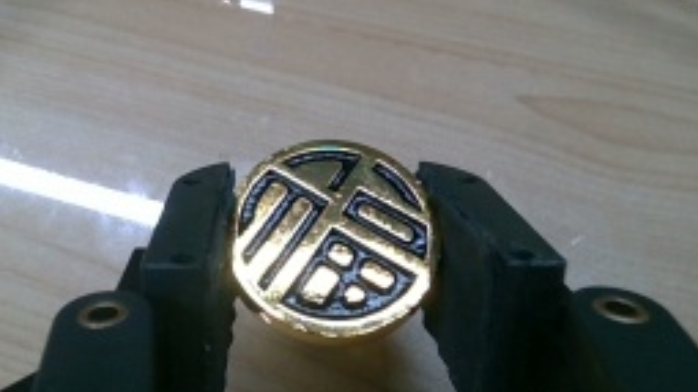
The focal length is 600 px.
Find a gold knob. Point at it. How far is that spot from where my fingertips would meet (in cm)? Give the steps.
Where the fingertips would meet: at (319, 201), depth ≈ 11.2 cm
Gold knob: at (335, 242), depth ≈ 8.5 cm
Forward = object depth - fingertip depth = 8.5 - 11.2 = -2.7 cm
Right of the fingertips ≈ 0.0 cm
Down from the fingertips ≈ 0.4 cm
Total distance = sqrt(forward^2 + right^2 + down^2) = sqrt((-2.7)^2 + 0.0^2 + 0.4^2) = 2.7 cm
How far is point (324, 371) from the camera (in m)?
0.12
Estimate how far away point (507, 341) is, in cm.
7.1
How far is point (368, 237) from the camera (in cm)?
8.5
